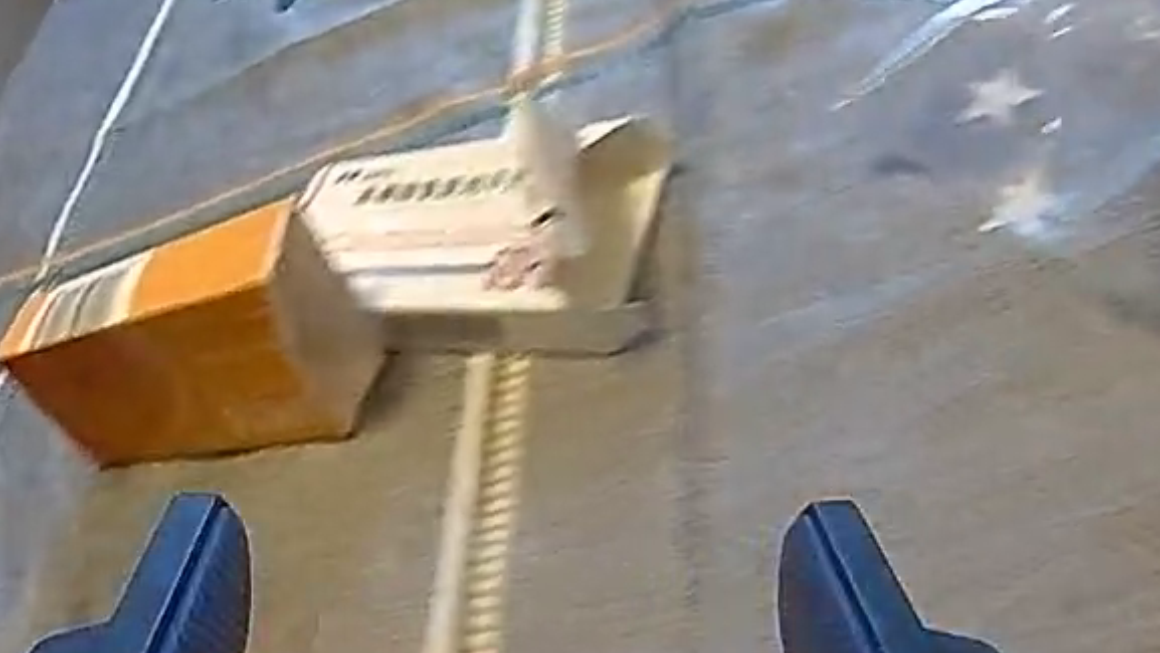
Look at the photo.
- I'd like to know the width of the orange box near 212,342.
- approximately 0.055 meters
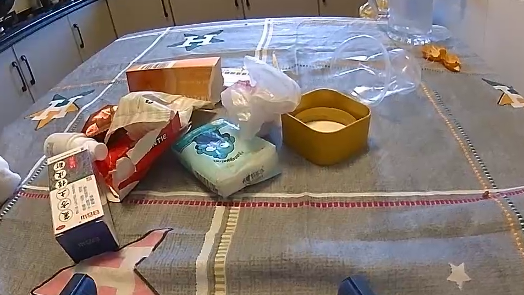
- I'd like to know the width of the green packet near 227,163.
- approximately 0.061 meters
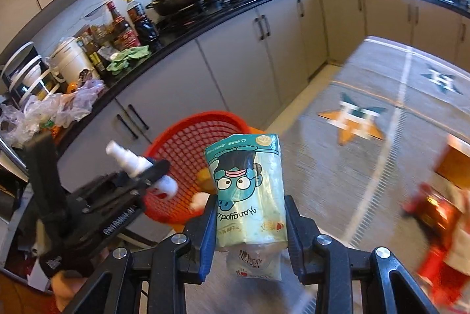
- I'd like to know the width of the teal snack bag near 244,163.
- approximately 0.037 meters
